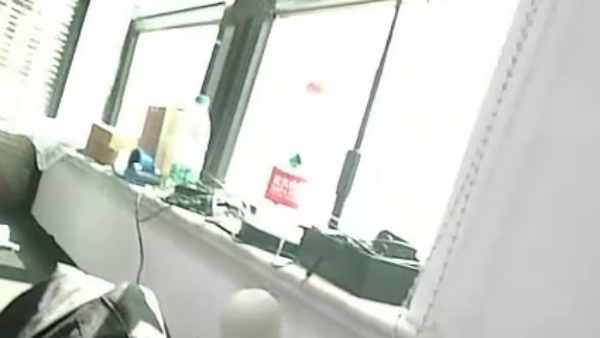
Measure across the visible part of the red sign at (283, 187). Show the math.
Real size ≈ 5.1 cm
Edges: (268, 183), (301, 193)
Size in pixels = √((301 − 268)² + (193 − 183)²) = 34 px
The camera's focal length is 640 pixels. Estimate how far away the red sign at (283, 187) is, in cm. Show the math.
Distance from the camera = focal length × real size / size in pixels = 640 × 5.1 / 34 = 96.0 cm
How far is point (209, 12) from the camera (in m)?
1.46
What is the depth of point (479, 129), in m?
0.61
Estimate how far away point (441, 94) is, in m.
0.82
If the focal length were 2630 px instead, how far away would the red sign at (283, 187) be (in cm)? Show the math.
Distance from the camera = focal length × real size / size in pixels = 2630 × 5.1 / 34 = 394.5 cm
